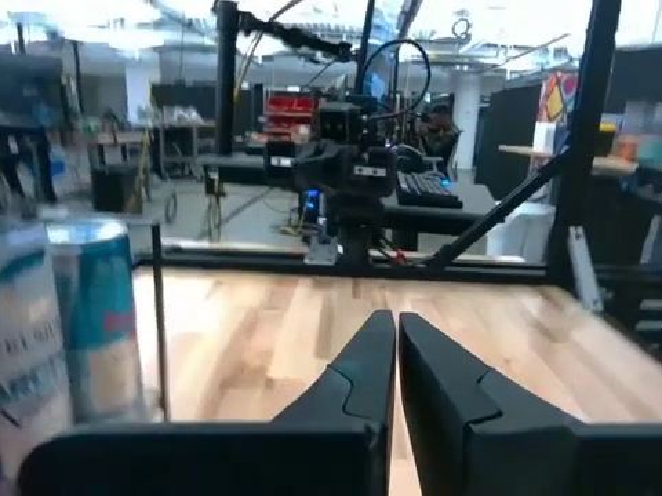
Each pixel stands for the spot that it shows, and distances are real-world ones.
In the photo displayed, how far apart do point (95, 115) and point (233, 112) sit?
11.359ft

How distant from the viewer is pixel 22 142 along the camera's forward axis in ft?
12.986

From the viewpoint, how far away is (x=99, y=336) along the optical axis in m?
0.282

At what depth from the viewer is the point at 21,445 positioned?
0.228 meters

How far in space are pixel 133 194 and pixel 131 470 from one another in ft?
15.061

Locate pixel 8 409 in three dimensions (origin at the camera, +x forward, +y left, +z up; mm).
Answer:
(221, 155, -78)

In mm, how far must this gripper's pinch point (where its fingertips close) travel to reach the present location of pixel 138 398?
271

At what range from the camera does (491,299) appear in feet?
2.201

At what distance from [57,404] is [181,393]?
182mm

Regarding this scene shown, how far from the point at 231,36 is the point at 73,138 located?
3567 mm

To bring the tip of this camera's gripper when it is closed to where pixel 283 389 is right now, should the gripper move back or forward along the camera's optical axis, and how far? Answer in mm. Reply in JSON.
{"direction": "forward", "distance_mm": 319}

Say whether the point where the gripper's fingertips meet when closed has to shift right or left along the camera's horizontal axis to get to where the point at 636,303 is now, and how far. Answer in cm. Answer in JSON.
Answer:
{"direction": "right", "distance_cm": 53.9}

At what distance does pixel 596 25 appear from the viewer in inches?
27.14

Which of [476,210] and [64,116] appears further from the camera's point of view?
[64,116]

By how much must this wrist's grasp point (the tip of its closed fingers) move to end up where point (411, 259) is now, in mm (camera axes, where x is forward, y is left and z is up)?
(699, -131, -1)

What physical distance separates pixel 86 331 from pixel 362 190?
15.00 inches

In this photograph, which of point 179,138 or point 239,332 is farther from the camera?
point 179,138

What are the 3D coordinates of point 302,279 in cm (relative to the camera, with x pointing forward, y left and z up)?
(72.4, 4.5, -5.0)

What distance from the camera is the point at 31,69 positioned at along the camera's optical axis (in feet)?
12.688

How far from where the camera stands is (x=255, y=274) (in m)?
0.728

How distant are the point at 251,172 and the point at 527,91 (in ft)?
10.647

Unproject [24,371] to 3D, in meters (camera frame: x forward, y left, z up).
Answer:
(0.222, 0.148, -0.060)

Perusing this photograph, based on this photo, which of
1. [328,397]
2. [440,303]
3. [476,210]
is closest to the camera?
[328,397]

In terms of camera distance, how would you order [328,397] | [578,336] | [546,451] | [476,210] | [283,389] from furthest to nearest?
[476,210]
[578,336]
[283,389]
[328,397]
[546,451]

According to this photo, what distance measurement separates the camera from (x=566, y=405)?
1.346 ft

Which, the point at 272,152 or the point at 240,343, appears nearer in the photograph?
the point at 240,343

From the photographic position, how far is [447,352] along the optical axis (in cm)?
8.0
